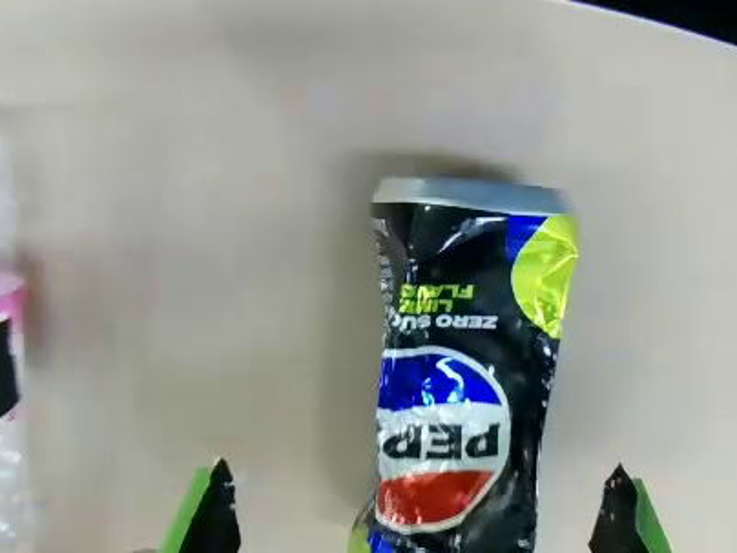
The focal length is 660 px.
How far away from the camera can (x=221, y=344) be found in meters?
0.191

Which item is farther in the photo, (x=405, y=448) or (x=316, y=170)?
(x=316, y=170)

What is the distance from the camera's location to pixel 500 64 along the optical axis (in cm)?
18.2

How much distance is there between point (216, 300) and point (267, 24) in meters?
0.080

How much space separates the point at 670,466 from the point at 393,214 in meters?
0.139

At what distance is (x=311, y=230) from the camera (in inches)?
7.36

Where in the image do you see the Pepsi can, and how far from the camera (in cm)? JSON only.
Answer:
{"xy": [462, 402], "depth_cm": 15.0}

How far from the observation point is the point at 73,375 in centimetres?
19.0

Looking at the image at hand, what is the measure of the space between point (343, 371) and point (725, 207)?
5.22 inches

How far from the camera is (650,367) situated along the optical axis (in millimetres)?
199

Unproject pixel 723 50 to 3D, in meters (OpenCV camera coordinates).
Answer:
(0.114, -0.075, 0.184)

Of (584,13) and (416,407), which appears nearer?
(416,407)

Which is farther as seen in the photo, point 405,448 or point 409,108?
point 409,108

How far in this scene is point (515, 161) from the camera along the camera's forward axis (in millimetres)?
187

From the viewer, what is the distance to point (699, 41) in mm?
183

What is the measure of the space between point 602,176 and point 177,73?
0.418 ft

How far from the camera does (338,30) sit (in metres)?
0.179

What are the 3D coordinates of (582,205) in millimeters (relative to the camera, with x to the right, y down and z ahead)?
(64, -22, 190)
